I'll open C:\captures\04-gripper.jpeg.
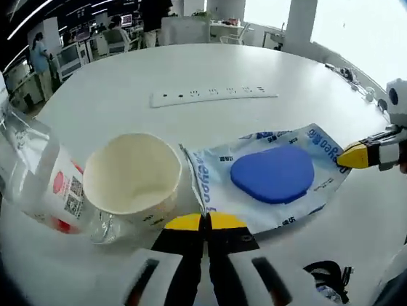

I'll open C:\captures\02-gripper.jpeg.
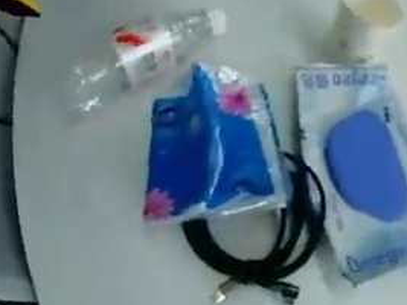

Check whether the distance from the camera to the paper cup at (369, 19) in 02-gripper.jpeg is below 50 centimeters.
yes

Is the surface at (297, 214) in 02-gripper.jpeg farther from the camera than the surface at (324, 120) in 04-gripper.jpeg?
no

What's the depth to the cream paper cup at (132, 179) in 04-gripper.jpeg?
14.0 centimeters

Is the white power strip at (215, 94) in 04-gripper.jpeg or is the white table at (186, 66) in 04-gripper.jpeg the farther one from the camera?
the white table

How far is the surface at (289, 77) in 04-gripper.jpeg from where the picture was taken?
44.2 centimeters

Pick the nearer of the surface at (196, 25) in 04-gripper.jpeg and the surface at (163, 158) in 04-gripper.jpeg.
the surface at (163, 158) in 04-gripper.jpeg

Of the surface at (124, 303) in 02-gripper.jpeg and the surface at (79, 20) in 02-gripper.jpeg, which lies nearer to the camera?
the surface at (124, 303) in 02-gripper.jpeg

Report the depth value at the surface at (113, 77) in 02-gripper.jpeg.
29.1 centimeters

